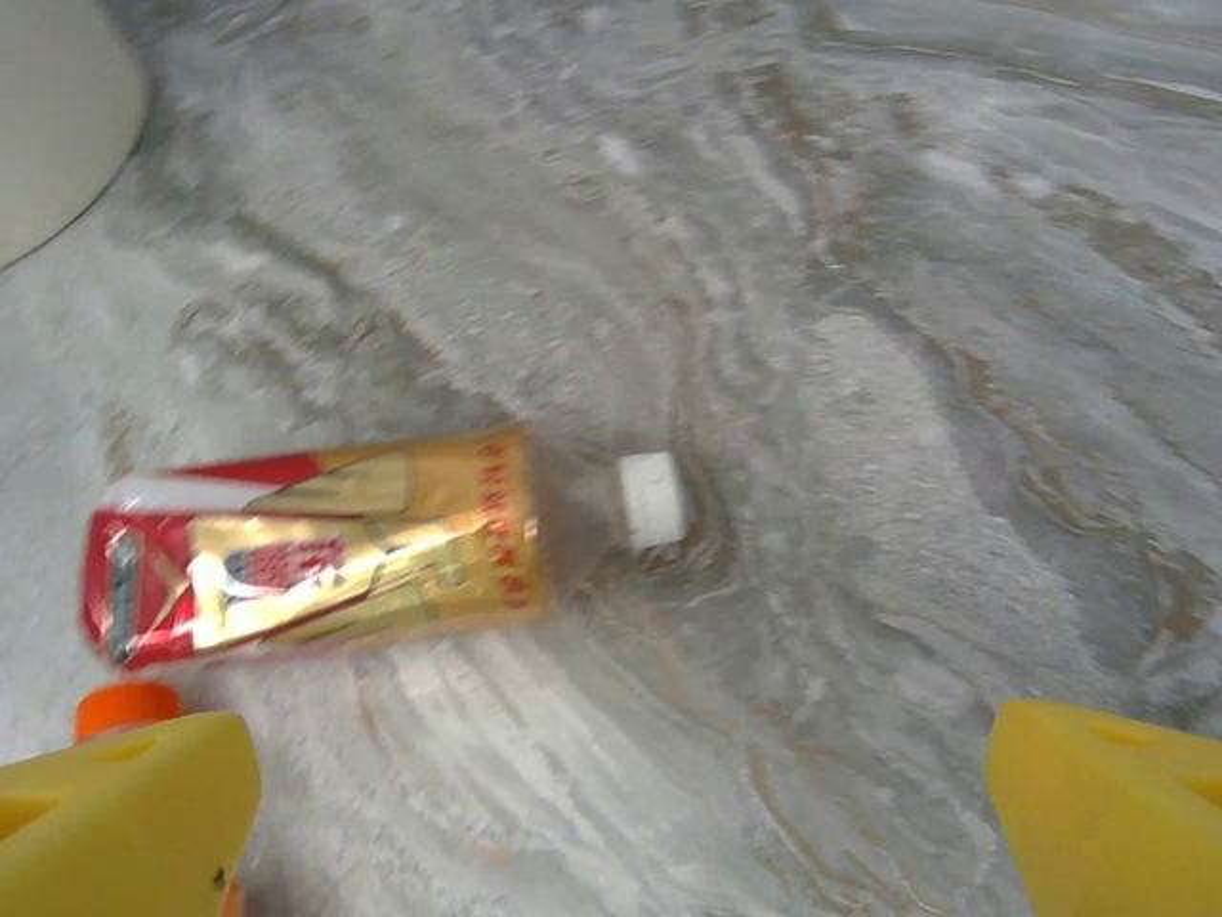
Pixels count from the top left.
In real life, the bigger of the bottle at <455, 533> and the white cap at <655, 505> is the bottle.
The side of the image the bottle must move toward to reach the white cap at <655, 505> is the right.
